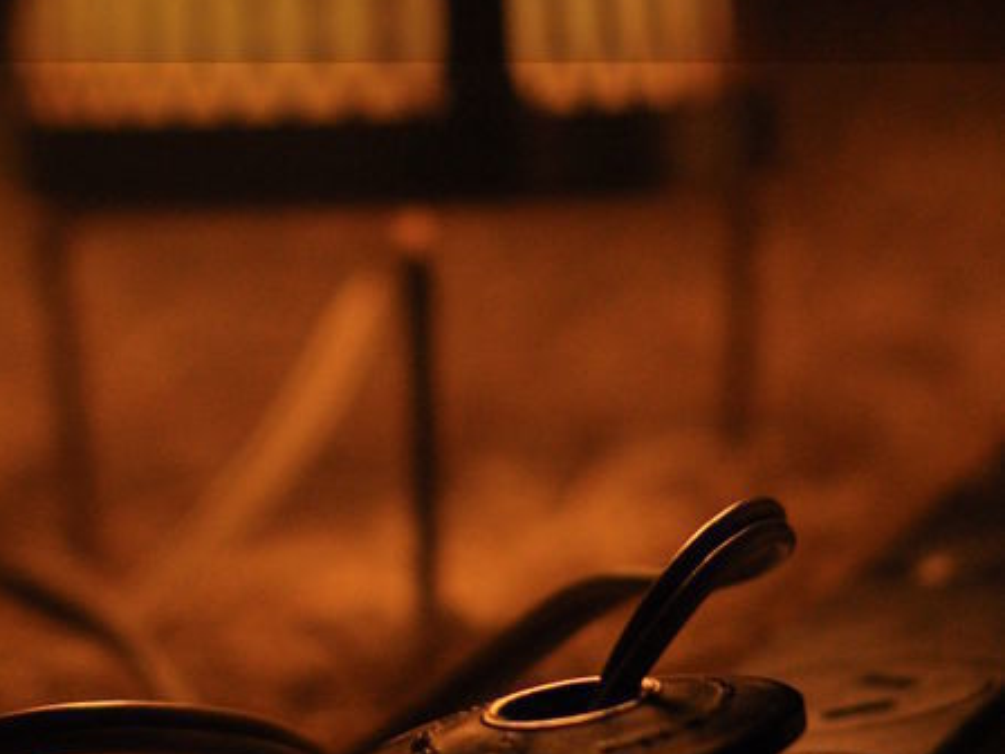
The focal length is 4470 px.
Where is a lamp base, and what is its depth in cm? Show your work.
Location: (400, 155)
Edges: (32, 171), (768, 142)
Size in the image = sqrt((768 - 32)^2 + (171 - 142)^2) = 737 px
Actual size: about 12.4 cm
Depth = focal length * actual size / size in the image = 4470 * 12.4 / 737 = 75.2 cm
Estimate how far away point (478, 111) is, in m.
0.749
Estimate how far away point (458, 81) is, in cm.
75.1
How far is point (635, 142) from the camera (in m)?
0.755
